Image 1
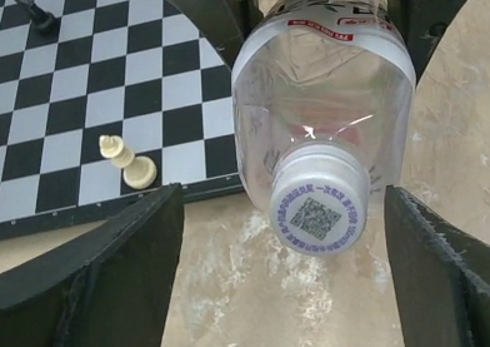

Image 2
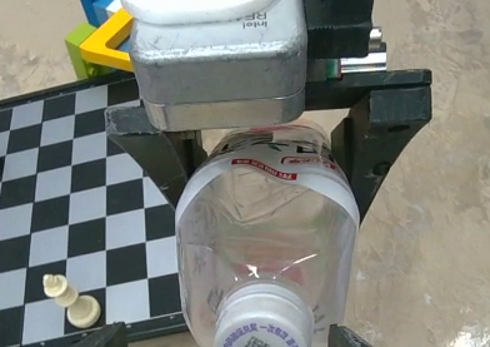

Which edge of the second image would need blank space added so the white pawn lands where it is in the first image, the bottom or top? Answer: bottom
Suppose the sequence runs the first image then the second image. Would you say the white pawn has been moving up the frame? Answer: no
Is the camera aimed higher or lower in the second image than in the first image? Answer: higher
